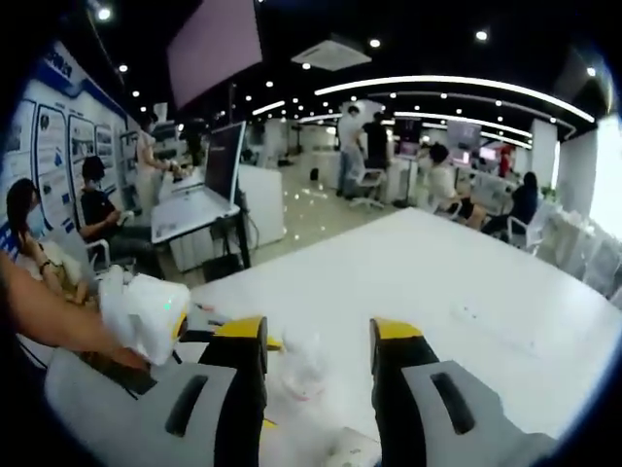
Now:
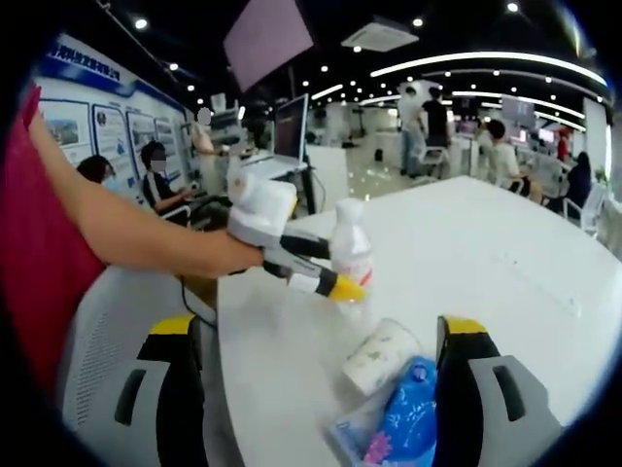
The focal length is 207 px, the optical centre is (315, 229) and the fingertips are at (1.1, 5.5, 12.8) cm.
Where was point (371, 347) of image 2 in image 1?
[341, 459]
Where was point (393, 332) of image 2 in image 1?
[360, 443]
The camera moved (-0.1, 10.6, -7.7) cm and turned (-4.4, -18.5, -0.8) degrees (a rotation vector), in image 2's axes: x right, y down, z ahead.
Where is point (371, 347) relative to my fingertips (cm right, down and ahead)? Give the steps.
Same point in image 1: (341, 459)
Lens distortion: too large to triangulate
Depth by eye ≈ 18.8 cm
Right of the camera ≈ 6.0 cm
Down from the camera ≈ 12.6 cm
Offset = (right, down, depth) - fingertips = (6.0, 12.6, 18.8) - (1.1, 5.5, 12.8) = (4.9, 7.1, 6.0) cm
Is that point where the fingertips would close? no
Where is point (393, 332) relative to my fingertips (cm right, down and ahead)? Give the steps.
Same point in image 1: (360, 443)
Lens distortion: too large to triangulate
Depth by eye ≈ 19.2 cm
Right of the camera ≈ 8.4 cm
Down from the camera ≈ 11.1 cm
Offset = (right, down, depth) - fingertips = (8.4, 11.1, 19.2) - (1.1, 5.5, 12.8) = (7.3, 5.6, 6.4) cm
Is that point where the fingertips would close? no
